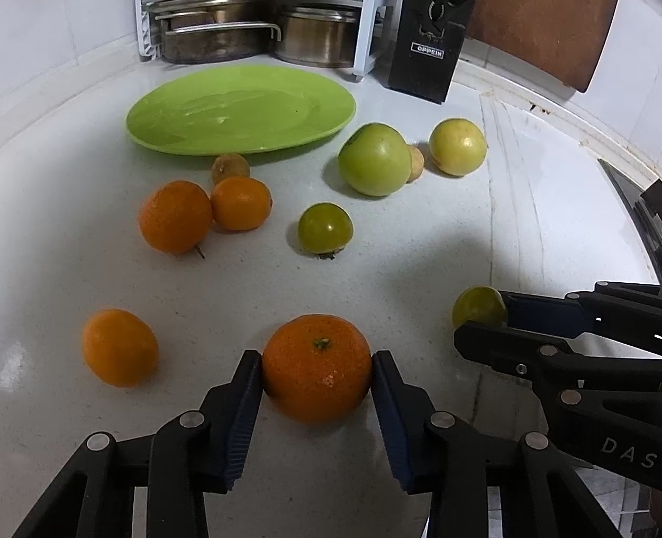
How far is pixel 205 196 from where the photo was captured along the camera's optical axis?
0.524ft

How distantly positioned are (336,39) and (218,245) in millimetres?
389

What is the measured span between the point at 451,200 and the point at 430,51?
248mm

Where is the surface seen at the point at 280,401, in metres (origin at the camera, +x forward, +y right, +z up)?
(0.103, -0.017, -0.045)

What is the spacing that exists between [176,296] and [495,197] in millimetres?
252

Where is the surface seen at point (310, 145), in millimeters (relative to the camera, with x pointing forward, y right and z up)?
(256, -16, 102)

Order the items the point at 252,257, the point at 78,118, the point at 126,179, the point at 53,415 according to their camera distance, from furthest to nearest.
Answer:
the point at 78,118 → the point at 126,179 → the point at 252,257 → the point at 53,415

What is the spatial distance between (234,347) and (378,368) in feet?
0.225

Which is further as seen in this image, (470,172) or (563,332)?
(470,172)

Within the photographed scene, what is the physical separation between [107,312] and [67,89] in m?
0.471

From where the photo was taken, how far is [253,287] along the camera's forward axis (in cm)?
16.2

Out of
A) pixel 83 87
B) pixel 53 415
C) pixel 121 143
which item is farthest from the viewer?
pixel 83 87

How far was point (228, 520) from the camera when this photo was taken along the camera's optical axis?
0.301 ft

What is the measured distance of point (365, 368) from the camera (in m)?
0.109

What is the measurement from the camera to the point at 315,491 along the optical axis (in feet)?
0.344

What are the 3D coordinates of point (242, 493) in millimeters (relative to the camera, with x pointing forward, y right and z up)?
(100, -33, -86)

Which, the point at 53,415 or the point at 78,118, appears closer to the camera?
the point at 53,415

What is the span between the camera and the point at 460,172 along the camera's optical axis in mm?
243

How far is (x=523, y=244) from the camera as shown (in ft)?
0.706

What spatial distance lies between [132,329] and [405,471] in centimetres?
11.0

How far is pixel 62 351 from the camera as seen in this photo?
0.392ft

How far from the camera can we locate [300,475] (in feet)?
0.356

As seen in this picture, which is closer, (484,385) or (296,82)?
(484,385)
